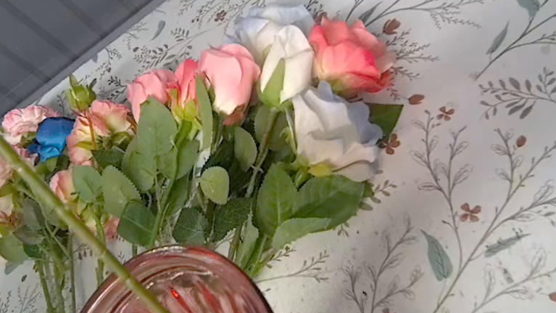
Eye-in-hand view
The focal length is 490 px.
Wiping the photo from its right edge toward its left edge, which gets reached sooner, the white rose @ (333,128) or the blue rose @ (48,147)?
The white rose.
With a depth crop keeping only points farther than some threshold, which of the white rose @ (333,128) or the blue rose @ (48,147) could be kept while the other is removed?
The blue rose.
If you traced a finger across the picture starting from its left side, would it hit the blue rose @ (48,147) after the pink rose @ (353,62)?
No.
Would a stick that only spans the distance from the camera to the white rose @ (333,128) be long enough to touch the blue rose @ (48,147) from the camera?
No.
